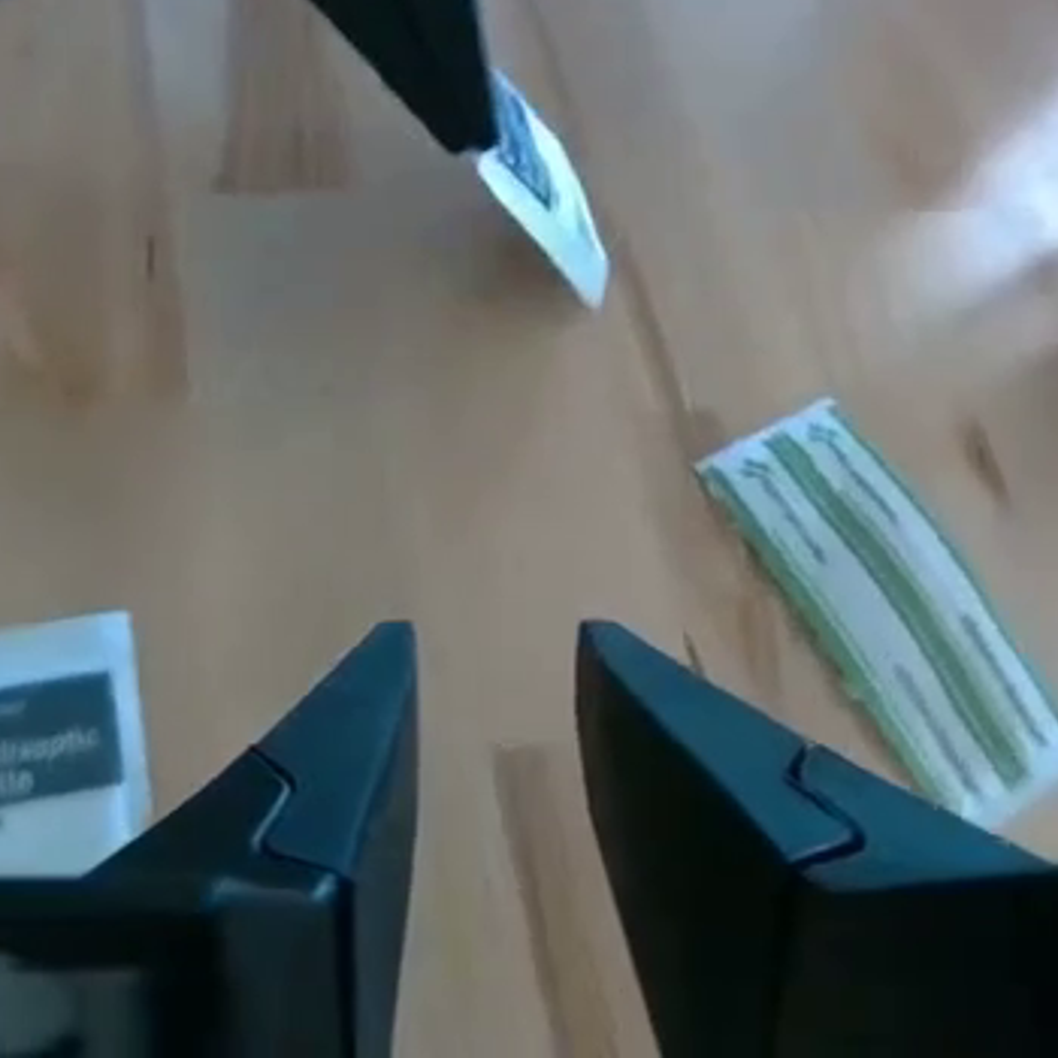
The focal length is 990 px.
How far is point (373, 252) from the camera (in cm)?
21.5
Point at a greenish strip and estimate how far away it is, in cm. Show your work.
Pixel: (896, 584)
Endpoints: (787, 435), (1023, 772)
Apparent size = √((1023 - 787)² + (772 - 435)²) = 411 px
Real size ≈ 8.1 cm
Distance = focal length · real size / apparent size = 990 · 8.1 / 411 = 19.5 cm
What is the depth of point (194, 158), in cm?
21.8
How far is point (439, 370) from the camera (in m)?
0.207
